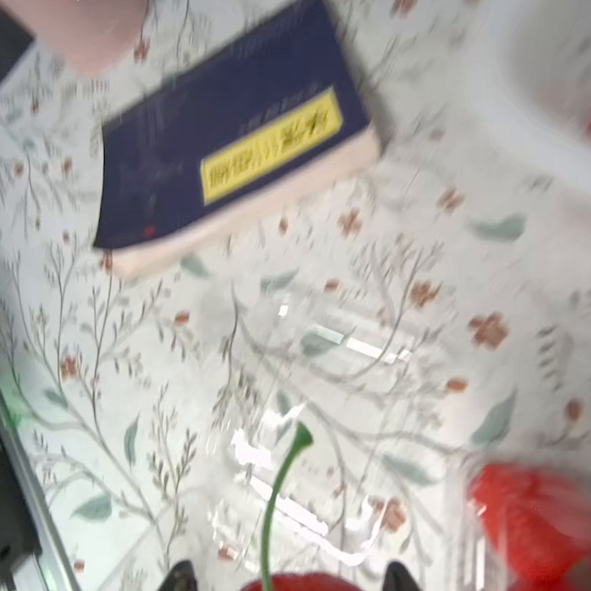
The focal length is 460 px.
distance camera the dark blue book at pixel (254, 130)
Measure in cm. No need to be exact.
About 28 cm.
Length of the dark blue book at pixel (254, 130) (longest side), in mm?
About 180 mm.
